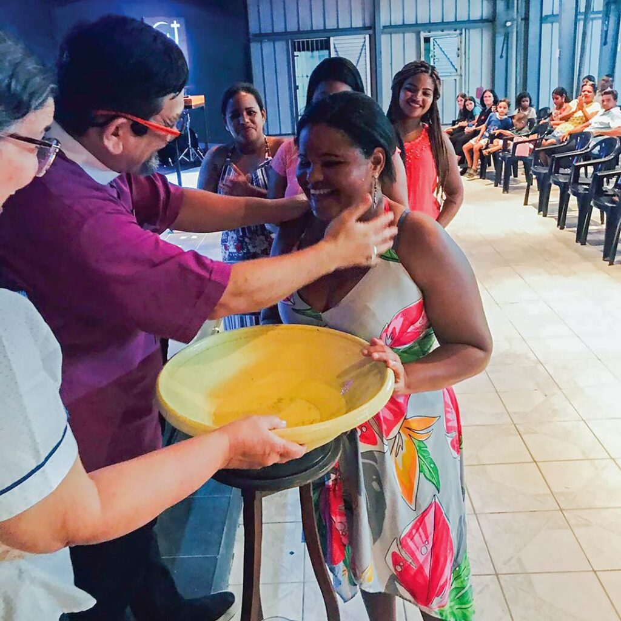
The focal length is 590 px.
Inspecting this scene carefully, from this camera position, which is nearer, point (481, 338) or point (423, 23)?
point (481, 338)

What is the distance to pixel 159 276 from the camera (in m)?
1.00

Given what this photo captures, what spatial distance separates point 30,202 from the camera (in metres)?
0.99

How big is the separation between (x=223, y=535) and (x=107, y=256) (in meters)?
1.40

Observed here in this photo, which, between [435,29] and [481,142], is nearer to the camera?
[481,142]

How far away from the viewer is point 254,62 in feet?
38.1

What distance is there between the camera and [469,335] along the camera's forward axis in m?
1.25

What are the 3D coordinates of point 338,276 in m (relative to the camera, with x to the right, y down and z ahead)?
(0.06, -0.08, 1.33)

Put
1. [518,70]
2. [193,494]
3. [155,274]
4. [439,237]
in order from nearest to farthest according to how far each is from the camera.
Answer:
[155,274]
[439,237]
[193,494]
[518,70]

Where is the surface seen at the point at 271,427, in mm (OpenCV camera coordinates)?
(-60, 181, 914)

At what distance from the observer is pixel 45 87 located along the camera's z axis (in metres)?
0.72

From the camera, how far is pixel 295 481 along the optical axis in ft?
3.55

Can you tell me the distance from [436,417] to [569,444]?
1.54 metres

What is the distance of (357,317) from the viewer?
50.2 inches

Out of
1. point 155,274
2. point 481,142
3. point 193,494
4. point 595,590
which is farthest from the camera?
point 481,142

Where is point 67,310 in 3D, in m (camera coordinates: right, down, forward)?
(-0.44, 0.00, 1.08)

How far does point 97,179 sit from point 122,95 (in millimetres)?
164

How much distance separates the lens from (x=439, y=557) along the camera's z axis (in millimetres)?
1344

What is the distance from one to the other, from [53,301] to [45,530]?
52cm

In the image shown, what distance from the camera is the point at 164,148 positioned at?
1.26 m

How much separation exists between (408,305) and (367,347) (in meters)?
0.16

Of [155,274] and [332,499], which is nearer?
[155,274]

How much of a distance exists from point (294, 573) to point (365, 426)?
3.13 feet
